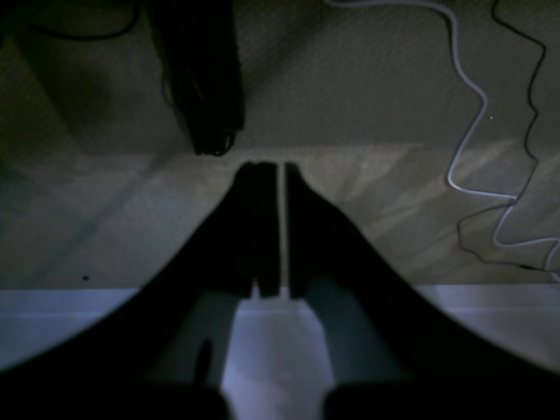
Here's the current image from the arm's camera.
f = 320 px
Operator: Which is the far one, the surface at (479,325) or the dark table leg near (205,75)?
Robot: The surface at (479,325) is farther.
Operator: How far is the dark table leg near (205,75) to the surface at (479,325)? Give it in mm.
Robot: Looks like 1211mm.
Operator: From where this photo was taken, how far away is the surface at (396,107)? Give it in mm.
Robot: 639mm.
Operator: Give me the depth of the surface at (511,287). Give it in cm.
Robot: Looks like 118cm.
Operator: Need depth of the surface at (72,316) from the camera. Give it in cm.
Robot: About 116cm from the camera.
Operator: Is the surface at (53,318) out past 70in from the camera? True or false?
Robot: false
